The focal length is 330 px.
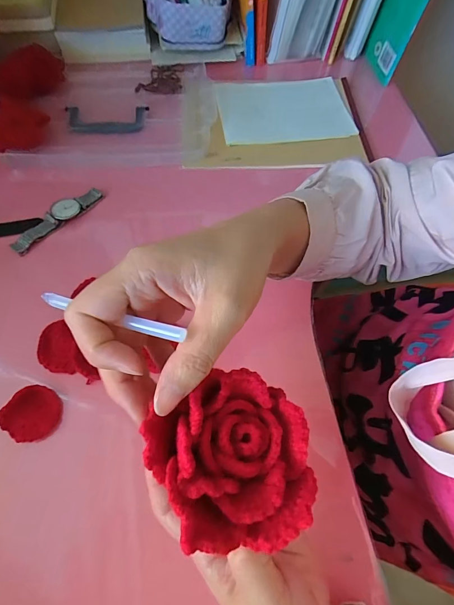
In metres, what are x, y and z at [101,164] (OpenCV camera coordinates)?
(-0.162, -0.179, 0.422)

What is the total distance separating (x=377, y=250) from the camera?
29.6 centimetres

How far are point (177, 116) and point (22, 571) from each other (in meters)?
0.881

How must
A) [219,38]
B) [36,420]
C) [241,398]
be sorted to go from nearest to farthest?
[241,398], [36,420], [219,38]

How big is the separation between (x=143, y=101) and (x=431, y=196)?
41.8 centimetres

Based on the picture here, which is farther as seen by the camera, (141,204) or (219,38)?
(141,204)

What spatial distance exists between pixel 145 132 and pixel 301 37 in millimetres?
293

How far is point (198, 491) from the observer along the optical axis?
5.84 inches

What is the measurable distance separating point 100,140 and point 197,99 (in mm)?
157

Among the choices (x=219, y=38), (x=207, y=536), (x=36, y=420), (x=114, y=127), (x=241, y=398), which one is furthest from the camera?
(x=219, y=38)

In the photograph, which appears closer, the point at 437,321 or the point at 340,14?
the point at 437,321

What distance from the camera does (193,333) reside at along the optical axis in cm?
16.2

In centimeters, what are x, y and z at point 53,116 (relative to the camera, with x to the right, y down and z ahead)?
(-23.5, -25.1, 44.2)

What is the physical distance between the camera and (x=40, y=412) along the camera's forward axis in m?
0.288

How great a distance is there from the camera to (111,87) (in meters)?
0.481

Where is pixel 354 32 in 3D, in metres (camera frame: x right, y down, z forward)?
(0.197, -0.418, 0.513)

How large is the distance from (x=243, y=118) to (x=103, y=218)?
1.246 feet

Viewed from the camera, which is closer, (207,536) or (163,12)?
(207,536)

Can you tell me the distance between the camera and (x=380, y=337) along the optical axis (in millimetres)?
470

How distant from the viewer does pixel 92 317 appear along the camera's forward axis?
0.157 metres

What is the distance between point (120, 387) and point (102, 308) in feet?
0.143

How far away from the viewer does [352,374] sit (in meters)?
0.450

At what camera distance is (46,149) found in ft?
1.342
